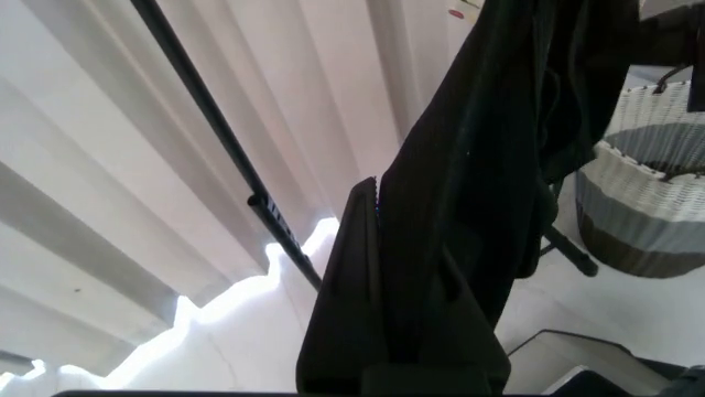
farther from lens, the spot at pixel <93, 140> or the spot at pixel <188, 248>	The spot at pixel <188, 248>
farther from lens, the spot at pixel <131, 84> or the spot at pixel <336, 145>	The spot at pixel <336, 145>
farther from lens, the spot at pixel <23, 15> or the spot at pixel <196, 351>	The spot at pixel <196, 351>
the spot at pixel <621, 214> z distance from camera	89.9 cm
